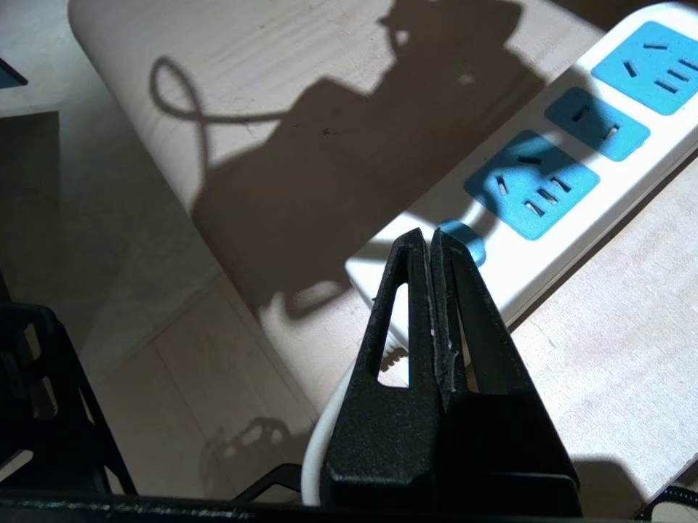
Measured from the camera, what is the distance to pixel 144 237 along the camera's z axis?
121.6 cm

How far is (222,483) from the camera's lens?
2.992 feet

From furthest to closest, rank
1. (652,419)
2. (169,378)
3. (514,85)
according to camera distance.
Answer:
1. (169,378)
2. (514,85)
3. (652,419)

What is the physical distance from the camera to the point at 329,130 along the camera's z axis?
0.240 metres

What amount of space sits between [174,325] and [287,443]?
15.24 inches

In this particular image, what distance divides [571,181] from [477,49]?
114 millimetres

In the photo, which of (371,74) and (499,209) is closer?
(499,209)

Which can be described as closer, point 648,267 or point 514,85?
point 648,267

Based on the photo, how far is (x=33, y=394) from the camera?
339 millimetres

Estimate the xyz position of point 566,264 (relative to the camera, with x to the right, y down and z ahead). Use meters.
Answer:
(0.069, 0.001, 0.142)

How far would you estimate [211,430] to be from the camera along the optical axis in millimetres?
961

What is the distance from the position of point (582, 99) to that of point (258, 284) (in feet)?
0.493

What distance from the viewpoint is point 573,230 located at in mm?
136

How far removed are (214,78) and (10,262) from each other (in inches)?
54.49

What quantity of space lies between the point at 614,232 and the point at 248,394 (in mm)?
898

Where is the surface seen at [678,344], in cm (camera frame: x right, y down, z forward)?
(10.4, 2.6, 13.9)

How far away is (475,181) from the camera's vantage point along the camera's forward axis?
153mm

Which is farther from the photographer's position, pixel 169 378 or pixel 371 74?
pixel 169 378

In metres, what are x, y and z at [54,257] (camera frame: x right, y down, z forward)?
(-0.780, -0.010, 1.312)

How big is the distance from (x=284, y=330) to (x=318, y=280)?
2.6 centimetres

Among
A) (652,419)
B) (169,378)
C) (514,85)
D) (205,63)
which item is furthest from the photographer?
(169,378)

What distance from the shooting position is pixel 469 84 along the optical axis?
217 mm

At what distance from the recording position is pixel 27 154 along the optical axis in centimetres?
154.2
